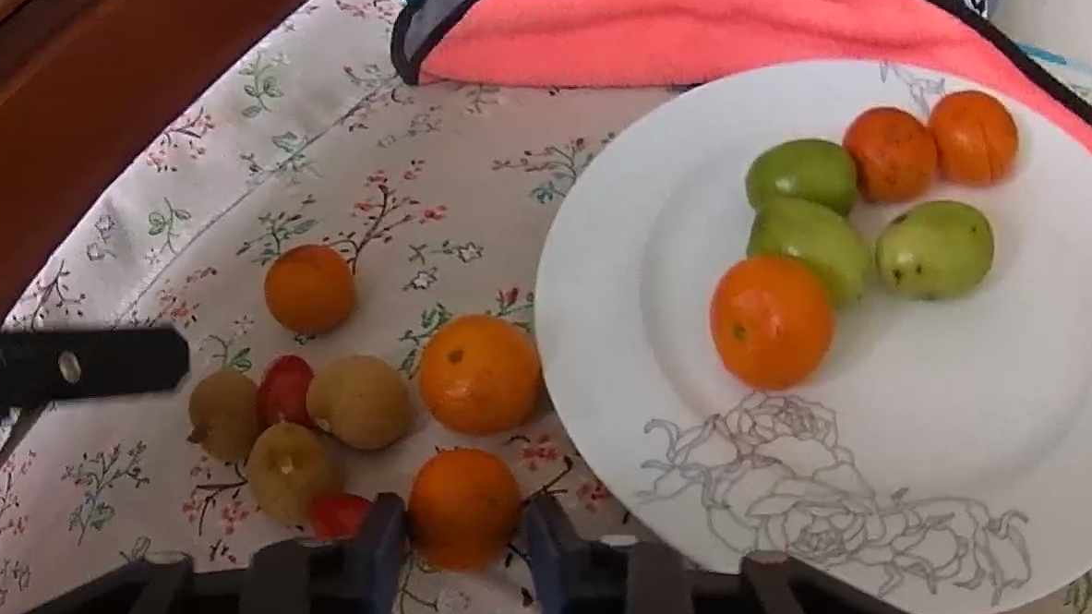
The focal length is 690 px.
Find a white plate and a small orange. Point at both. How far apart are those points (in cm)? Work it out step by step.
White plate: pixel (967, 451), depth: about 13.4 cm
Small orange: pixel (464, 501), depth: about 13.7 cm
Difference across the image: about 12.4 cm
Depth difference = 13.7 - 13.4 = 0.3 cm
Total distance = sqrt(difference across the image^2 + depth difference^2) = sqrt(12.4^2 + 0.3^2) = 12.4 cm
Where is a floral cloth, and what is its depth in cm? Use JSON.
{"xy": [438, 188], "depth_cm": 27.2}
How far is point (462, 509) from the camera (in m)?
0.14
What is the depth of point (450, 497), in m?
0.14
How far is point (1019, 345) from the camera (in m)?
0.14
